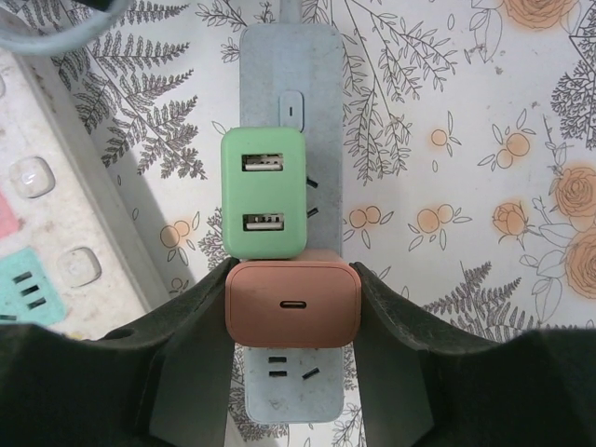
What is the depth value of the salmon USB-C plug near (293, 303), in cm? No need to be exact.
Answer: 11 cm
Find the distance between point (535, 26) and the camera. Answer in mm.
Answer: 184 mm
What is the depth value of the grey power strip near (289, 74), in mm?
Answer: 152 mm
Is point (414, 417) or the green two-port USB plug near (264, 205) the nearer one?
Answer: Point (414, 417)
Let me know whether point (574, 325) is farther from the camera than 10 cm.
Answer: Yes
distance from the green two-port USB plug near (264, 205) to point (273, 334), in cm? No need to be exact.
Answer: 4 cm
